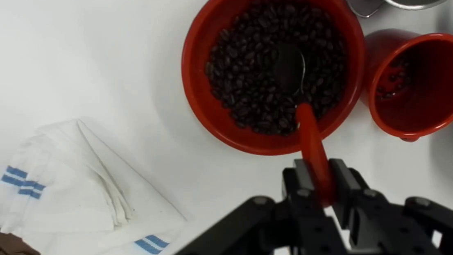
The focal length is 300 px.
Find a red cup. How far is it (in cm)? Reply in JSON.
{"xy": [446, 76], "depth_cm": 26.8}
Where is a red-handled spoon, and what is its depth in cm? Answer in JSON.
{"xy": [310, 129], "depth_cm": 18.2}
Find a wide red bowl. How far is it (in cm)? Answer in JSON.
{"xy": [262, 146], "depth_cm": 29.6}
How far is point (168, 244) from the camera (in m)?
0.427
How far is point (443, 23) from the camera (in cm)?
30.5
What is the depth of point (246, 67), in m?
0.289
